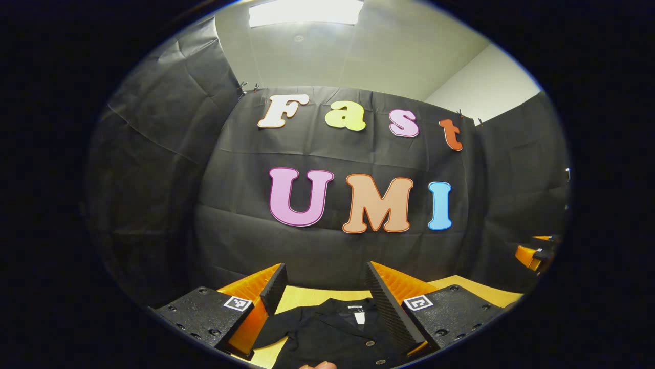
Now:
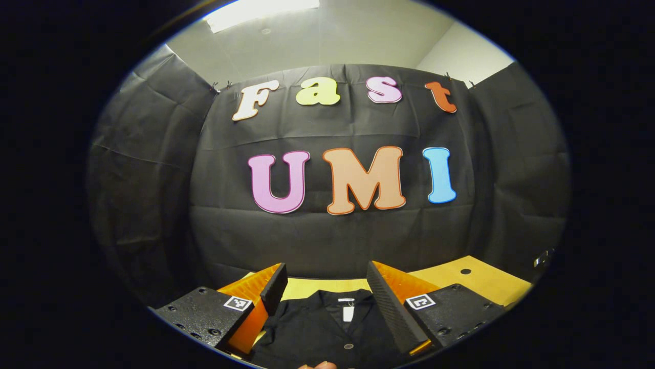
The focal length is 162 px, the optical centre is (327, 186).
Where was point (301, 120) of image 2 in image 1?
[328, 141]
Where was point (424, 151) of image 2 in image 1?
[430, 185]
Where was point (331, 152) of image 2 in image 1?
[354, 176]
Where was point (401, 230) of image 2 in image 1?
[402, 250]
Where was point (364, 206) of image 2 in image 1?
[375, 227]
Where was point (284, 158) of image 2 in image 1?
[308, 175]
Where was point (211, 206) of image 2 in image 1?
[221, 208]
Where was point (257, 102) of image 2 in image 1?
[285, 113]
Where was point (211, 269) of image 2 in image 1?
[211, 272]
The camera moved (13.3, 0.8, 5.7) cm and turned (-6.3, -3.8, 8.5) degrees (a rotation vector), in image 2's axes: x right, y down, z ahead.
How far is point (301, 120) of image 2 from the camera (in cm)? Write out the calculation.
In image 1: (328, 141)
Lens distortion: too large to triangulate
Estimated depth ~ 70.0 cm
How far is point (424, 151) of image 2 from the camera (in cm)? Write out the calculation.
In image 1: (430, 185)
Lens distortion: too large to triangulate
Estimated depth ~ 60.3 cm
